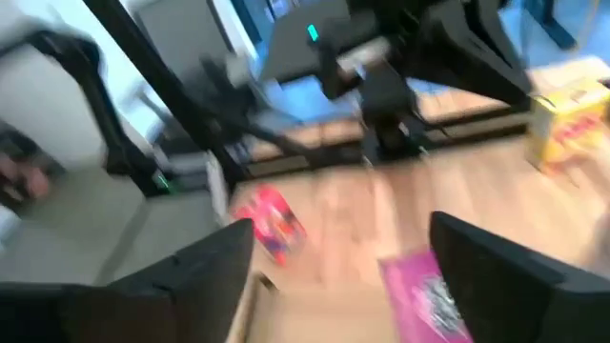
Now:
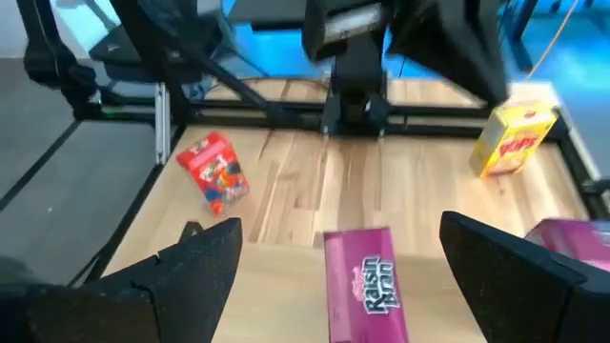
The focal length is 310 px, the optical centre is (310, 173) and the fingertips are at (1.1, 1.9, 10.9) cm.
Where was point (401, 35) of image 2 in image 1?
[414, 59]
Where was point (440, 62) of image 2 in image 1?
[453, 76]
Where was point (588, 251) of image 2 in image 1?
out of view
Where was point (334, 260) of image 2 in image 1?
[394, 288]
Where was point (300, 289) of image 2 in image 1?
[372, 325]
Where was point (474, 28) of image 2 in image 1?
[480, 35]
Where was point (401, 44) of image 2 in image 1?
[413, 71]
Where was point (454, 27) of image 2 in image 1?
[461, 39]
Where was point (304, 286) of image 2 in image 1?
[376, 321]
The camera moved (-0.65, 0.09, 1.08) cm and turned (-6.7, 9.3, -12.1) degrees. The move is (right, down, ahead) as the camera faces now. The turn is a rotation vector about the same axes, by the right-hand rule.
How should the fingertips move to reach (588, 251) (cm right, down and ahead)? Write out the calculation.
In image 1: out of view, so can't triangulate
Depth by eye ≈ 16.0 cm
Right of the camera ≈ 14.5 cm
Down from the camera ≈ 4.1 cm
Offset = (right, down, depth) - fingertips = (14.5, 4.1, 16.0) - (1.1, 1.9, 10.9) = (13.4, 2.2, 5.1) cm
If I closed now, would that point be between the fingertips? no
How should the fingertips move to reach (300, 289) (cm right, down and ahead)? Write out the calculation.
In image 1: (372, 325)
Lens distortion: small
With the camera's turn undone = (372, 325) rotated by (6.7, -9.3, 12.1) degrees = (292, 285)
Shift in x = 292 - 300 = -8 px, too small to triangulate
Depth by eye ≈ 29.0 cm
Right of the camera = (x - centre x) × depth / focal length = (300 - 310) × 29.0 / 310 = -0.9 cm
Down from the camera = (y - centre y) × depth / focal length = (289 - 173) × 29.0 / 310 = 10.9 cm
Offset = (right, down, depth) - fingertips = (-0.9, 10.9, 29.0) - (1.1, 1.9, 10.9) = (-2.0, 9.0, 18.1) cm
If I closed now, would that point be between the fingertips? no
